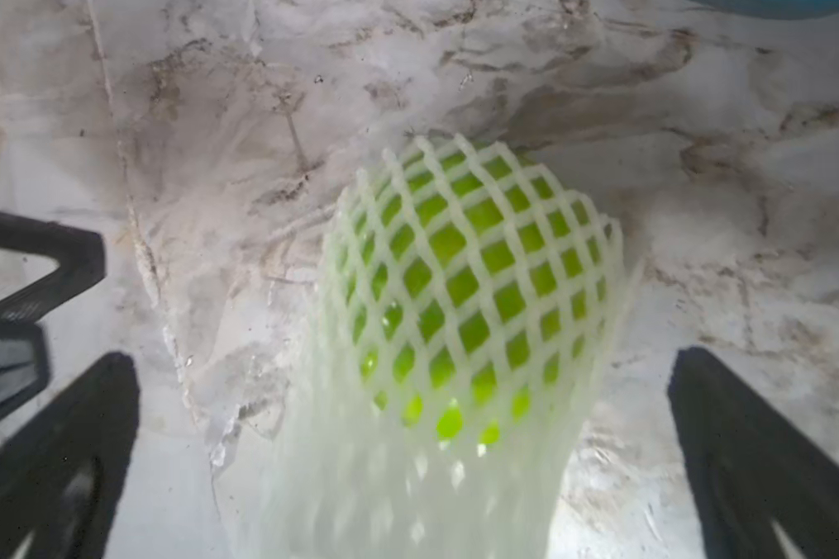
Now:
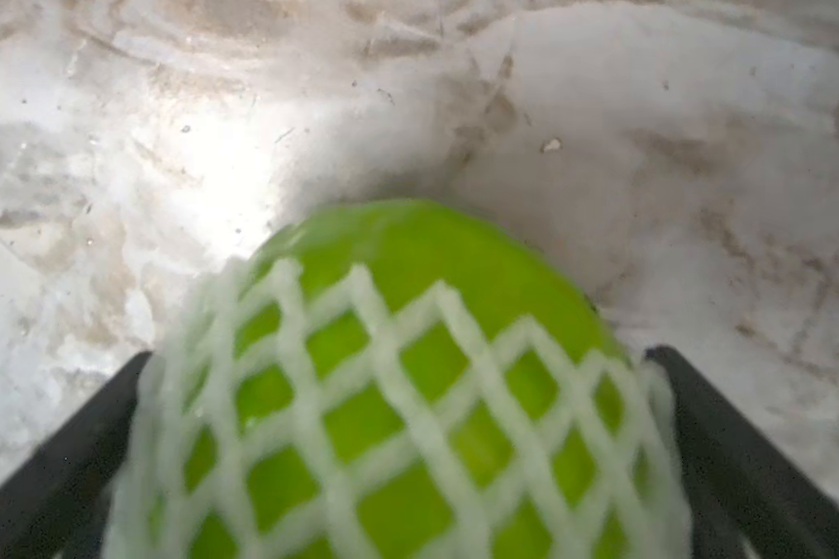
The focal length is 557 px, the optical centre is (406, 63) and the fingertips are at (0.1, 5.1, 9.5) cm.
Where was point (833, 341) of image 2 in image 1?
[773, 326]
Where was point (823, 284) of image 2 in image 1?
[741, 284]
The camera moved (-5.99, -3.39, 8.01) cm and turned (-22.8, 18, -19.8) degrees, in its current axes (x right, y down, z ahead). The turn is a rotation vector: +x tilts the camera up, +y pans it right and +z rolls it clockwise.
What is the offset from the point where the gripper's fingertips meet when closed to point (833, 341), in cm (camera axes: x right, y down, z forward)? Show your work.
In image 1: (773, 326)
Lens distortion: small
With the camera's turn undone = (773, 326) rotated by (22.8, -18, 19.8) degrees = (485, 132)
Disparity in x = 485 − 833 = -348 px
Pixels from centre = 485 − 406 = 79 px
Depth = (focal length × move right − pixels from centre × move ahead) ÷ disparity = (557 × (-5.99) − 79 × 8.01) ÷ (-348) = (-3336.43 − 632.79) ÷ (-348) = -3969.22 ÷ (-348) = 11.4 cm
Right of the camera ≈ 8.8 cm
Down from the camera ≈ 5.3 cm
From the fingertips = (right, down, depth) − fingertips = (8.8, 5.3, 11.4) − (0.1, 5.1, 9.5) = (8.7, 0.2, 1.9) cm
Between the fingers? no
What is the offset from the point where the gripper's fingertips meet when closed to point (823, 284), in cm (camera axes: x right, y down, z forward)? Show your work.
In image 1: (741, 284)
Lens distortion: small
With the camera's turn undone = (741, 284) rotated by (22.8, -18, 19.8) degrees = (478, 98)
Disparity in x = 478 − 823 = -345 px
Pixels from centre = 478 − 406 = 72 px
Depth = (focal length × move right − pixels from centre × move ahead) ÷ disparity = (557 × (-5.99) − 72 × 8.01) ÷ (-345) = (-3336.43 − 576.72) ÷ (-345) = -3913.15 ÷ (-345) = 11.3 cm
Right of the camera ≈ 8.5 cm
Down from the camera ≈ 4.2 cm
From the fingertips = (right, down, depth) − fingertips = (8.5, 4.2, 11.3) − (0.1, 5.1, 9.5) = (8.4, -0.9, 1.8) cm
Between the fingers? no
